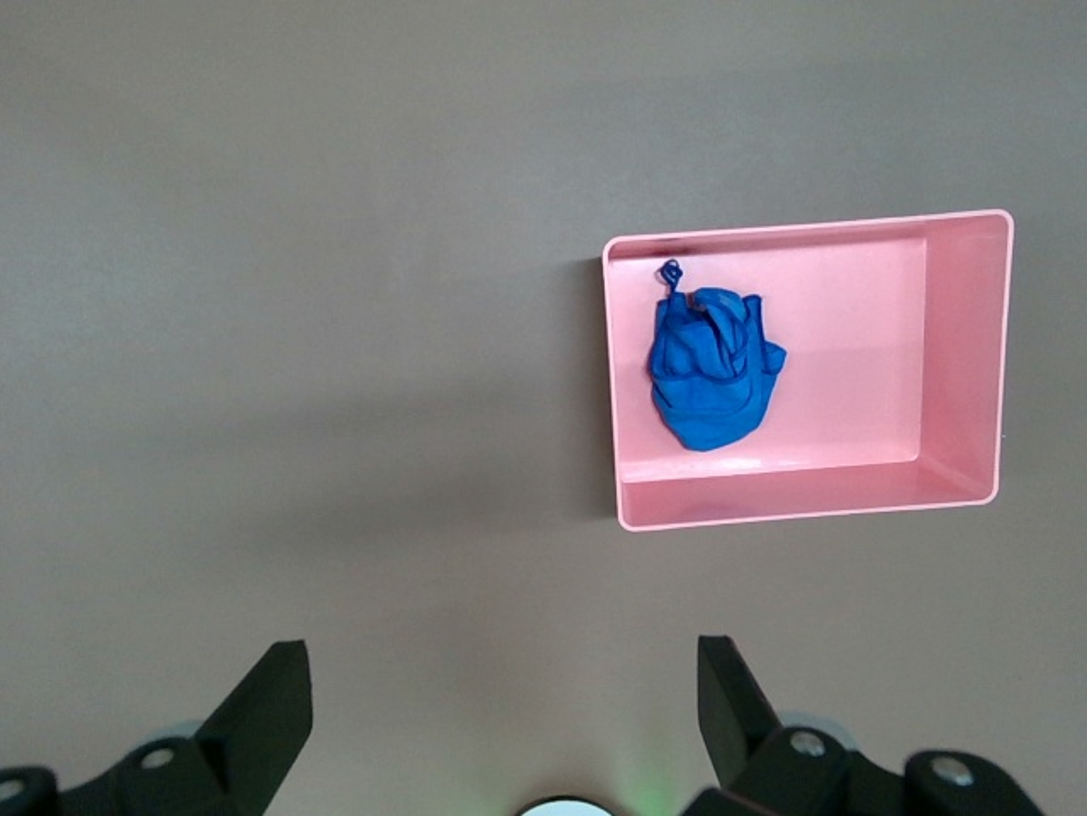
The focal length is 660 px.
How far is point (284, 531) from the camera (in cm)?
65.8
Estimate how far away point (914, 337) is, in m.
0.621
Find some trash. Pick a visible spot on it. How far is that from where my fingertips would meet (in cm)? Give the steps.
Where the fingertips would meet: pixel (504, 650), depth ≈ 16.4 cm
Trash: pixel (714, 364), depth ≈ 58.8 cm
Ahead = object depth - fingertip depth = 58.8 - 16.4 = 42.4 cm
Right of the fingertips ≈ 16.0 cm
Down from the fingertips ≈ -10.1 cm
Distance = √(ahead² + right² + down²) = √(42.4² + 16.0² + (-10.1)²) = 46.4 cm
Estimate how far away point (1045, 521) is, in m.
0.658
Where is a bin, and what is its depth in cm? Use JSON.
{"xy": [962, 374], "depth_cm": 57.3}
